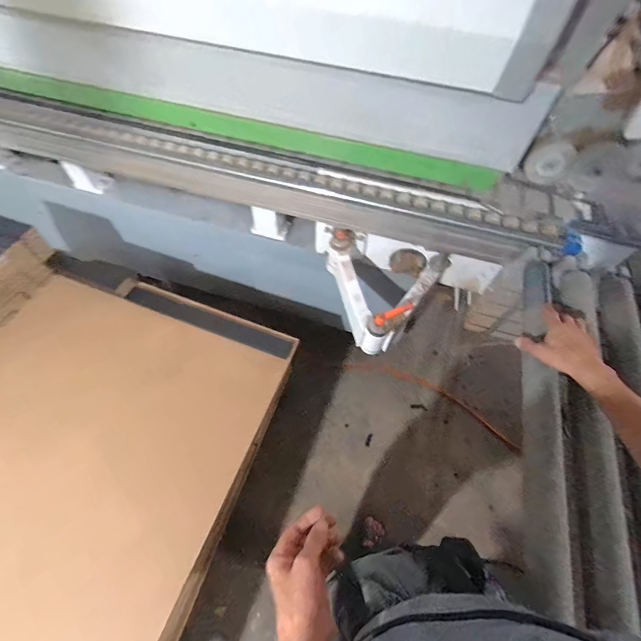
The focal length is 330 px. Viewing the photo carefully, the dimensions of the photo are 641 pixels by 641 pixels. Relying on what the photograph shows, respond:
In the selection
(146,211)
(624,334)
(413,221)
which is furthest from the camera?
(146,211)

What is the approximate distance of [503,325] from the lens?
39.48 inches

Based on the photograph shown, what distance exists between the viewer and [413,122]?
841mm

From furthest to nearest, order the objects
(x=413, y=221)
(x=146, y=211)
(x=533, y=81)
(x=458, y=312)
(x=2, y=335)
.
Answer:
(x=458, y=312)
(x=146, y=211)
(x=2, y=335)
(x=413, y=221)
(x=533, y=81)

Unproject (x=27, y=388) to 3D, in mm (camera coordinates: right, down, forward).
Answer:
(-1014, 236, 1134)

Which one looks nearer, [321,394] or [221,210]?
[221,210]

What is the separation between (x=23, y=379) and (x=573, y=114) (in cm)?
175.6

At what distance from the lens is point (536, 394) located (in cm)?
61.9

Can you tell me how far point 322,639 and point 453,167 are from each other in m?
0.956

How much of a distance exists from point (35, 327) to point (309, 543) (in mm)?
1225

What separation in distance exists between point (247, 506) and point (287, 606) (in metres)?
1.045

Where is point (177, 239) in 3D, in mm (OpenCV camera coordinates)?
(-612, -348, 1408)

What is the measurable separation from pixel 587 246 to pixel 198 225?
1.272 meters

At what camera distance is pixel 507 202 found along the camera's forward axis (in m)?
0.831

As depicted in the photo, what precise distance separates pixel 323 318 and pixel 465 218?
0.799 m

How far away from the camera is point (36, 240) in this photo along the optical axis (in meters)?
1.066

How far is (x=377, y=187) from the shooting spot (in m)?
0.821

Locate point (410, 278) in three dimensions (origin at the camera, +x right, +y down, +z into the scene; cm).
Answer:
(29.4, -13.6, 107.4)

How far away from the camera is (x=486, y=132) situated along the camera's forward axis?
2.437 feet

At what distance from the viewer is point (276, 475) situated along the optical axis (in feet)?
4.376

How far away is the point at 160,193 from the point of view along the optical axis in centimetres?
122.0

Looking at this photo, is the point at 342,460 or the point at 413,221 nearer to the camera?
the point at 413,221

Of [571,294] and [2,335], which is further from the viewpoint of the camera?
[2,335]
